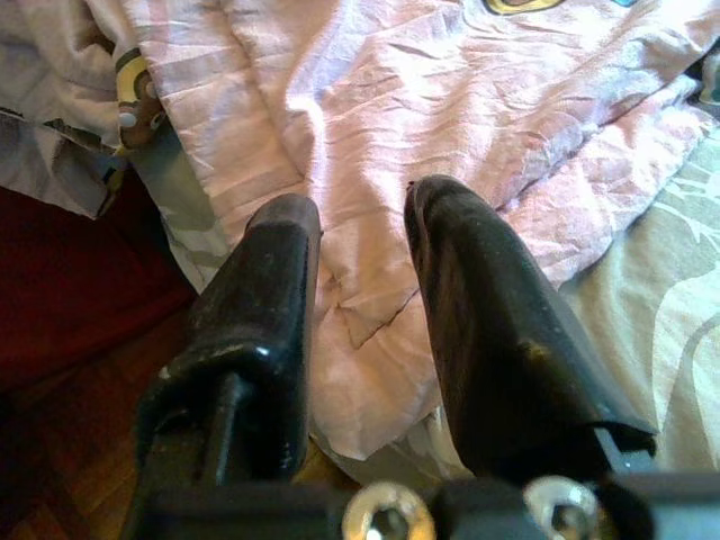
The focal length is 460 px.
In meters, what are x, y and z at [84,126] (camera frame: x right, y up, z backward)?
(-0.161, 0.084, -0.265)

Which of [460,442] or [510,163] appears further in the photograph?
[510,163]

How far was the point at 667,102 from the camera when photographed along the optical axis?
23.7 centimetres

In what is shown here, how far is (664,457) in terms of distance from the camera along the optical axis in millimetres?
177

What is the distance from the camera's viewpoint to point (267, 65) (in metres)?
0.237

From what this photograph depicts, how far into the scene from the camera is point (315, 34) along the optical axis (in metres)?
0.239

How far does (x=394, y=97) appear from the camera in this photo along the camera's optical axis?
0.769ft

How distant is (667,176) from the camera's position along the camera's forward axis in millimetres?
227

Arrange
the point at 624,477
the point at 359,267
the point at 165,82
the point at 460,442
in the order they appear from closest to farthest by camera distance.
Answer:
the point at 624,477
the point at 460,442
the point at 359,267
the point at 165,82

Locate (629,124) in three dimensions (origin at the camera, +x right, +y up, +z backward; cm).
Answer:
(14.1, 7.4, -22.8)

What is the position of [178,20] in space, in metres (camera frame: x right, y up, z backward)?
(-0.094, 0.131, -0.236)

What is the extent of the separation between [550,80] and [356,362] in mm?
178

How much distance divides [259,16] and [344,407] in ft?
0.684

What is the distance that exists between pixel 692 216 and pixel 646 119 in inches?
2.17

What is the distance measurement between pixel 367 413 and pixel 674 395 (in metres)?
0.127

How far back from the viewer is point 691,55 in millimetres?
239

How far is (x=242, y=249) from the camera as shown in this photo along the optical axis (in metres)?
0.080

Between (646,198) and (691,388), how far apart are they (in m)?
0.092

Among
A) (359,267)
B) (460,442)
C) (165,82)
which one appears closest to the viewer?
(460,442)

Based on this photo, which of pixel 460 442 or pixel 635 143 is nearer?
pixel 460 442

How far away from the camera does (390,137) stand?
22.2cm

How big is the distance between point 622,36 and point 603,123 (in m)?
0.062
